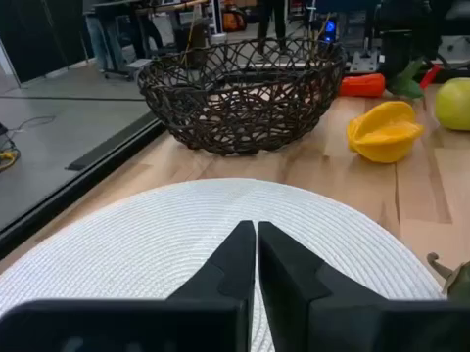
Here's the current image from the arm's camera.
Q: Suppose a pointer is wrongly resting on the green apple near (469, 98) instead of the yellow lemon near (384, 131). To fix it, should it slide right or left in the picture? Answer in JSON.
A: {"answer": "left"}
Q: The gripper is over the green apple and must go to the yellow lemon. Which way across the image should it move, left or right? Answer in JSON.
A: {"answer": "left"}
